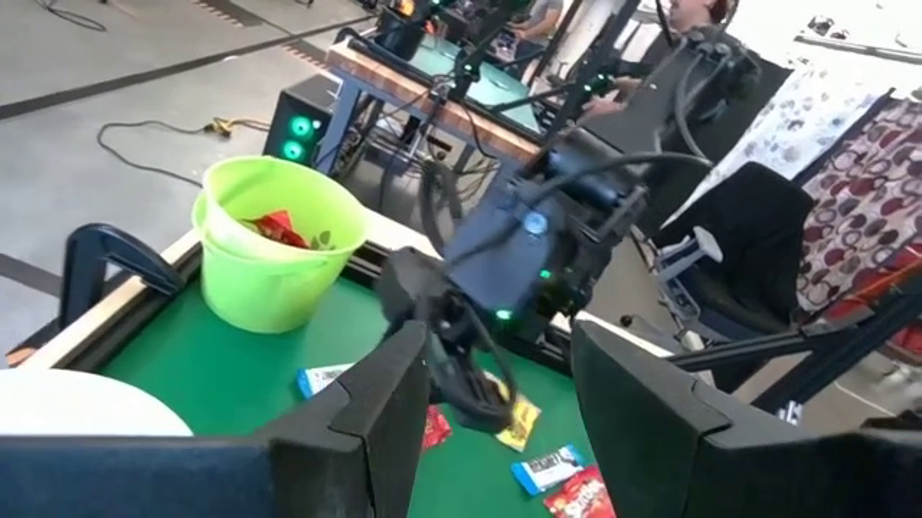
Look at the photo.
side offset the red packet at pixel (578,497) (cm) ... 9.9 right
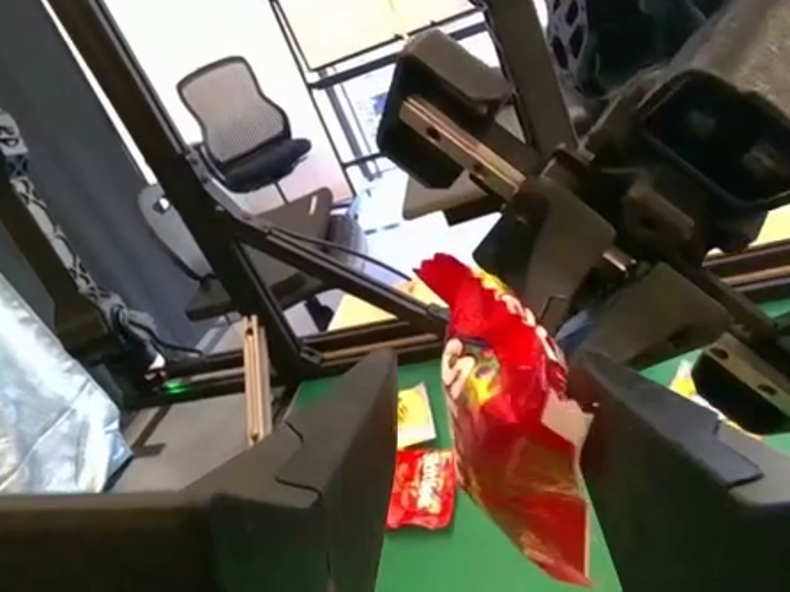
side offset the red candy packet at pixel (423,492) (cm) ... 2.2 left
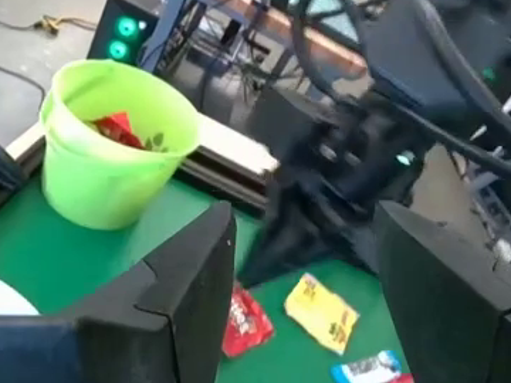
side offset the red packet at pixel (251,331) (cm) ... 2.7 left
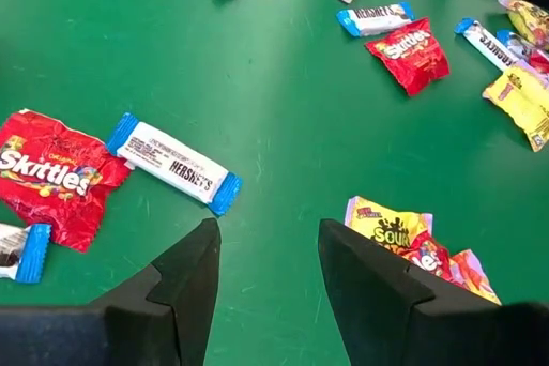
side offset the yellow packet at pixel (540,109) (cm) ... 30.7 right
